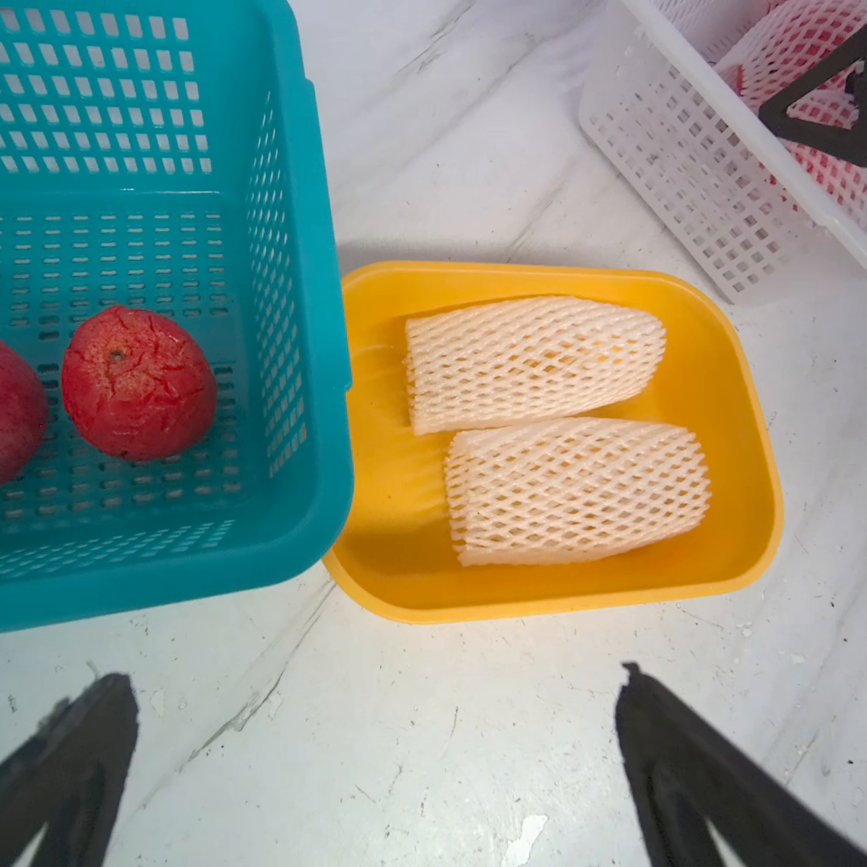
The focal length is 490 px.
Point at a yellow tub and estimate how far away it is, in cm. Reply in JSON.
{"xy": [393, 564], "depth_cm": 27.0}
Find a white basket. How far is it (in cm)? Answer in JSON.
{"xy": [769, 233], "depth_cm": 30.5}
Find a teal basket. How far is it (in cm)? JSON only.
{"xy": [13, 164], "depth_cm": 27.5}
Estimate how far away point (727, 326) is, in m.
0.277
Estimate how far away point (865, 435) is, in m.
0.358
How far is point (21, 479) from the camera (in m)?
0.251
